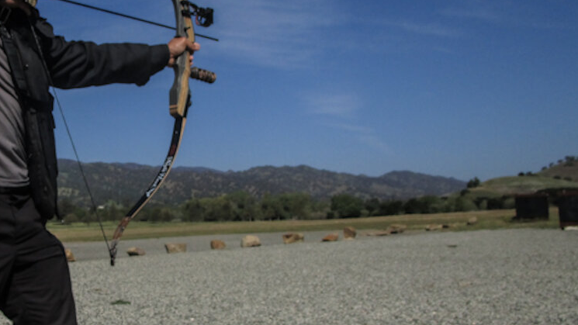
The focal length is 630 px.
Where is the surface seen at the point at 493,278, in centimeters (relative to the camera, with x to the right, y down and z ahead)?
(322, 183, 1030)

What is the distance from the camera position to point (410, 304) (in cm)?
791

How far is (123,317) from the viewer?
274 inches

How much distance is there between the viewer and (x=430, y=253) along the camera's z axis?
15064 mm

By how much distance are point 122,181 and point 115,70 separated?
0.82 metres

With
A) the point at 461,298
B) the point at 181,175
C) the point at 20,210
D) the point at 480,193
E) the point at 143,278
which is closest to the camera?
the point at 20,210

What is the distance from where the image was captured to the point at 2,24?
7.82 ft

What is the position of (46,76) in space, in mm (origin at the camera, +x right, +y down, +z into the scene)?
(-986, -350, 2514)

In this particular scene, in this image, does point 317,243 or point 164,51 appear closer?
point 164,51

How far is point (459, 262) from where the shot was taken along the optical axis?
507 inches

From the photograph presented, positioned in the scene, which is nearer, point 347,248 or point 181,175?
point 181,175

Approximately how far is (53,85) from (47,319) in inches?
38.1

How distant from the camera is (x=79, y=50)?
2.69m

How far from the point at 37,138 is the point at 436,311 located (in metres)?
5.94

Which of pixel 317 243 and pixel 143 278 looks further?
pixel 317 243

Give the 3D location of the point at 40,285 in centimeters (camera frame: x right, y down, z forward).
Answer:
(-96, 48, 241)

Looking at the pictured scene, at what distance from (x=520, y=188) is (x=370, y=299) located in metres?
33.7

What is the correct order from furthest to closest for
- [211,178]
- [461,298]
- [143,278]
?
[143,278], [461,298], [211,178]

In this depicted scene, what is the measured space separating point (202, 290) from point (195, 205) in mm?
18094

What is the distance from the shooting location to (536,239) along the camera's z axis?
60.2 feet

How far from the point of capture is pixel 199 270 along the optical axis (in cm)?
1208

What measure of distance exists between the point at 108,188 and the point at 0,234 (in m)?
1.02

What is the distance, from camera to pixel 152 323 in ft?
21.9
